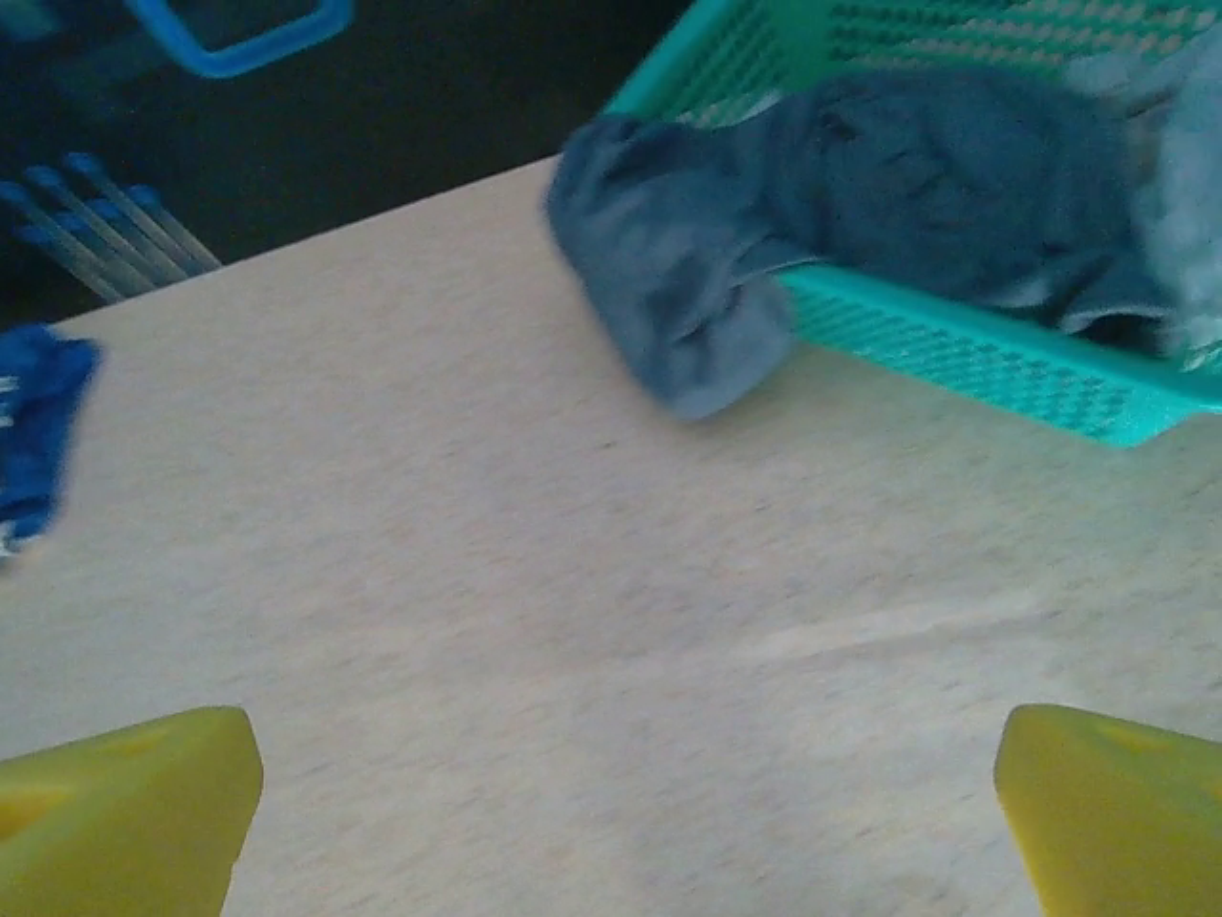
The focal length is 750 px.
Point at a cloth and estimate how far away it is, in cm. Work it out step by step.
Location: (961, 182)
Edges: (579, 276), (1128, 189)
Apparent size = √((1128 − 579)² + (276 − 189)²) = 556 px
Actual size ≈ 26.0 cm
Depth = focal length × actual size / apparent size = 750 × 26.0 / 556 = 35.1 cm
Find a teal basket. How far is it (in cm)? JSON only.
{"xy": [736, 52], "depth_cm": 47.5}
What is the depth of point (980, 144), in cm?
37.9
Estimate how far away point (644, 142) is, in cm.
40.4
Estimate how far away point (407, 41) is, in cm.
51.7
